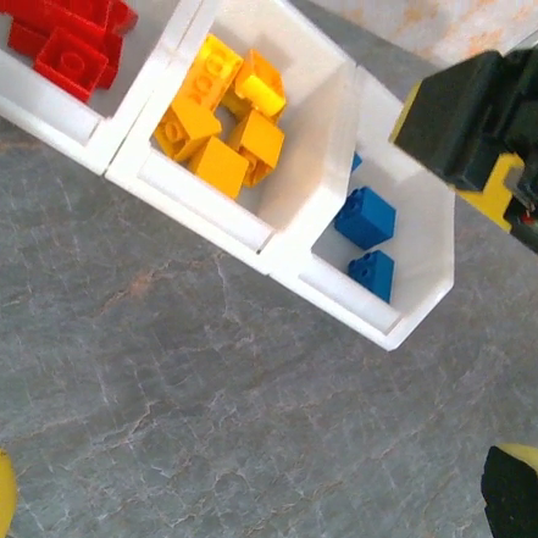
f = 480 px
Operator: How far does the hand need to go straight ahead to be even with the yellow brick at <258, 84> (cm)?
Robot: It's 29.3 centimetres.
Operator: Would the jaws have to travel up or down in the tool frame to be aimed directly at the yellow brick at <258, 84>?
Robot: You'd move up.
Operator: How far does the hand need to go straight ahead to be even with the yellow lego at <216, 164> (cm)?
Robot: It's 25.0 centimetres.
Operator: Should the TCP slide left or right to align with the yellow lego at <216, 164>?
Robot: Left, I think.
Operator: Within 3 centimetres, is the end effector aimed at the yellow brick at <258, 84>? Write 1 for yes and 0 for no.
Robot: 0
